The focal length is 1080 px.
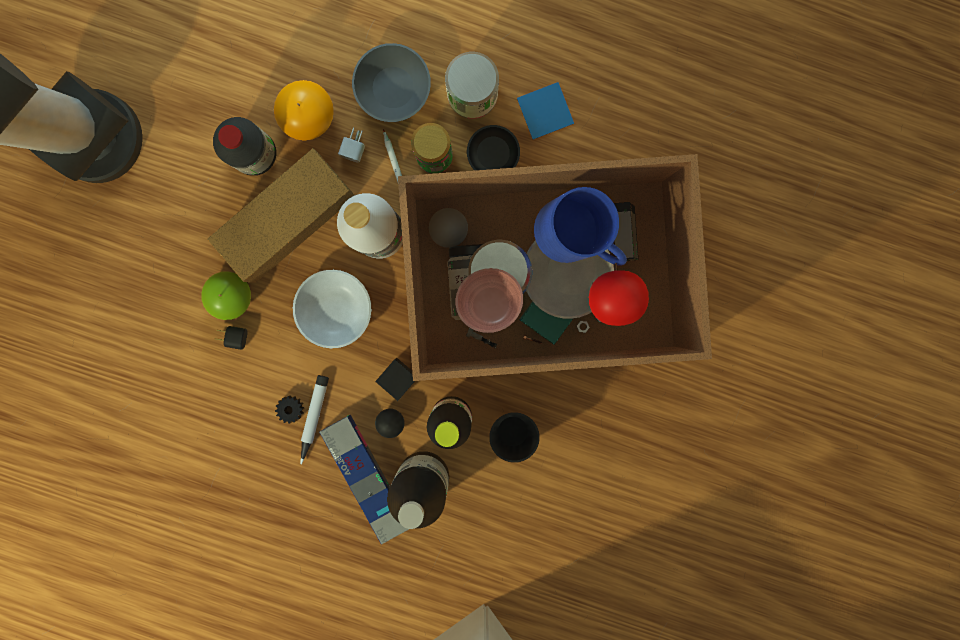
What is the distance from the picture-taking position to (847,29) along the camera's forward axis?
1583 millimetres

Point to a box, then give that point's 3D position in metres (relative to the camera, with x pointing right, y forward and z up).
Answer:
(627,230), at (0.206, 1.507, 0.125)

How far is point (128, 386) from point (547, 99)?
746mm

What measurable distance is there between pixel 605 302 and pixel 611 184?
0.260 metres

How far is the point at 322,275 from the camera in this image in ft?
5.120

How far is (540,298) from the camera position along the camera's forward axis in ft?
4.927

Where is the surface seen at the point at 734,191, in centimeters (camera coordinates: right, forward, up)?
(37.4, 158.5, 18.9)

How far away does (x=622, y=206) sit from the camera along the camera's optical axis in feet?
4.947

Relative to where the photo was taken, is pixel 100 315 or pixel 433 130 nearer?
pixel 433 130

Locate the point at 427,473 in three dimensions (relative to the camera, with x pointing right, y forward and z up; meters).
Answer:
(-0.068, 1.401, -0.199)

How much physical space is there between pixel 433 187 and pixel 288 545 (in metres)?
0.575

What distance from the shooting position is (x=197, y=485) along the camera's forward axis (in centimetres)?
158.9

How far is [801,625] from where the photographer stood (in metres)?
1.592

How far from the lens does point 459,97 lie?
1473 mm

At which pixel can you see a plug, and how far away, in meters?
(234,337), 1.558 meters

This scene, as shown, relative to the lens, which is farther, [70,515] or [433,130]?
[70,515]

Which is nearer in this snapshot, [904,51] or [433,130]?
[433,130]

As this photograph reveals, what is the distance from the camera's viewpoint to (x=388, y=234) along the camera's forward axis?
1.390 m

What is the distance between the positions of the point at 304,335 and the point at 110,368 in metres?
0.297
